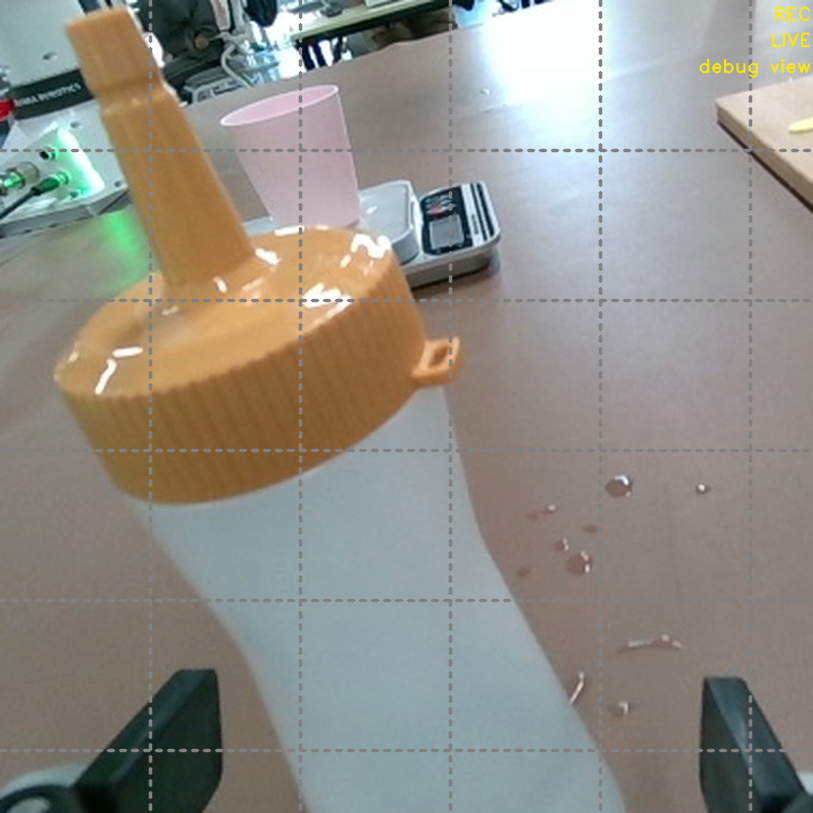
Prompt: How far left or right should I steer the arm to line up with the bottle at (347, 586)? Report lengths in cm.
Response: left 1.5 cm

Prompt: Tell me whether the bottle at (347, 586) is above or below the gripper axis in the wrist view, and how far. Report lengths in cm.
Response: up 3.6 cm

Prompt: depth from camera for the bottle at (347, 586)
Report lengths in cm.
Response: 12.2 cm

